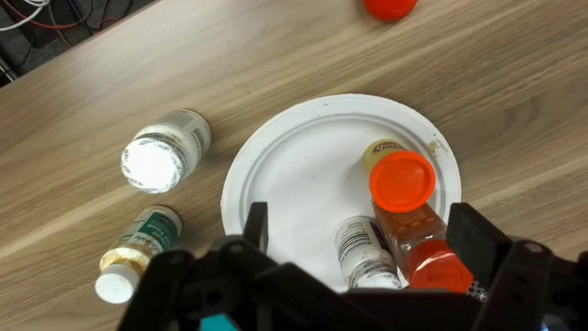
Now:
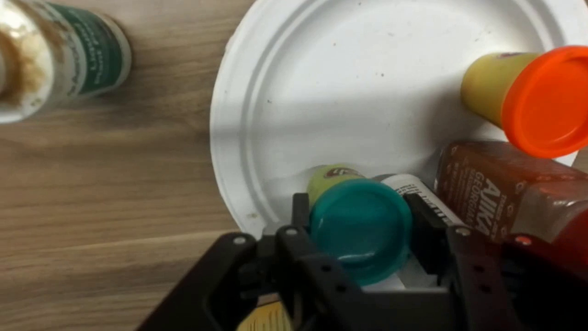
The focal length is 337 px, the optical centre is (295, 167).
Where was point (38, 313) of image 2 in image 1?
out of view
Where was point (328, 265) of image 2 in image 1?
on the gripper
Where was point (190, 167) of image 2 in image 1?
hidden
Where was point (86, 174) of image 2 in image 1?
hidden
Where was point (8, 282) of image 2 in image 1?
out of view
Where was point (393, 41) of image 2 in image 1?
[311, 159]
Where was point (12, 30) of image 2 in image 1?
[134, 259]
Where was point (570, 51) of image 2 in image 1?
[389, 158]
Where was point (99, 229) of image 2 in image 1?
hidden
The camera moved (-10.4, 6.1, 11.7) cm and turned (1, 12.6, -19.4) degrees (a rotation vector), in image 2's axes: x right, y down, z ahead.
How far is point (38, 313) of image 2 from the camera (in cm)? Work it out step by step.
In image 1: out of view, so can't triangulate
Estimated depth ≈ 22.9 cm
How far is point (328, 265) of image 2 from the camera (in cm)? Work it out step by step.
In image 1: it moves with the camera, so can't triangulate
Estimated depth ≈ 9.8 cm
